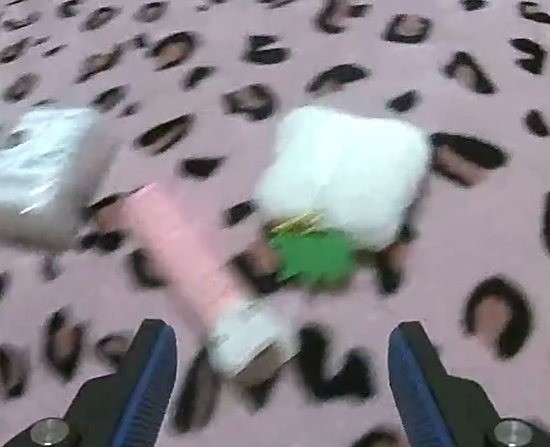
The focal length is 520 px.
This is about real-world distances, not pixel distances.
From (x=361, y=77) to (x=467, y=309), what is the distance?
147 mm

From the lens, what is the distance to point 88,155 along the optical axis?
0.28 metres

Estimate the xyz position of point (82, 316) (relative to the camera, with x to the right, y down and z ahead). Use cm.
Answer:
(-9.7, 4.8, 24.8)

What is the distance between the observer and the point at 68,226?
0.885 ft

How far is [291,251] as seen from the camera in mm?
221

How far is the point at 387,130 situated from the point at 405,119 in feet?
0.15

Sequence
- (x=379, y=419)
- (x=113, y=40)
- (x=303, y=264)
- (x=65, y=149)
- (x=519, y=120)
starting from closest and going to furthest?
(x=379, y=419) → (x=303, y=264) → (x=519, y=120) → (x=65, y=149) → (x=113, y=40)

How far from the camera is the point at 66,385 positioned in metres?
0.23

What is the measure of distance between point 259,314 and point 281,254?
0.03m

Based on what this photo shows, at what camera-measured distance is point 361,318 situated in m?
0.22

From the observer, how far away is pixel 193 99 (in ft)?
1.01

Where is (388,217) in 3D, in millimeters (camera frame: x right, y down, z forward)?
(46, -2, 211)

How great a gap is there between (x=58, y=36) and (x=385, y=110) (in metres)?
0.28

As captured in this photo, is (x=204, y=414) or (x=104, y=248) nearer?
(x=204, y=414)

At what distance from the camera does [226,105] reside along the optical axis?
0.977ft

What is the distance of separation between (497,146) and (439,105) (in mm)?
41

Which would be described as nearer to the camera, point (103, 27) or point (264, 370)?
point (264, 370)

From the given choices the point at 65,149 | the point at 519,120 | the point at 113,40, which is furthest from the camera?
the point at 113,40

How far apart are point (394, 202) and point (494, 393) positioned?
90 millimetres

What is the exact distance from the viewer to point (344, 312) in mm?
219

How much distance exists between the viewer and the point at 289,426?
0.667 feet

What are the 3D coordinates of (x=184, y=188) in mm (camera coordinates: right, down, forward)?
(-48, -18, 272)
